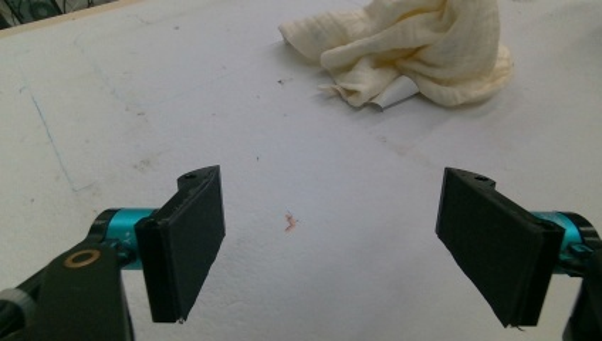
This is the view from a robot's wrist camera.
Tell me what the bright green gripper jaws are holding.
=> The gripper jaws are black, not bright green, and they aren't holding anything.
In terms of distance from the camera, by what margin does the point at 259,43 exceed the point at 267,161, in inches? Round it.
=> Roughly 4 inches
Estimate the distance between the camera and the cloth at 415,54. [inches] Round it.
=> Roughly 10 inches
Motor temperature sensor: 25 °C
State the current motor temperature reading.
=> The motor temperature reads 25 °C.
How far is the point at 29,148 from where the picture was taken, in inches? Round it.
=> Roughly 8 inches
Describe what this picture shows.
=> A gripper's two black jaws are open over a scuffed white surface, with a crumpled cream cloth lying beyond them.
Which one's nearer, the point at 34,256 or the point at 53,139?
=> The point at 34,256
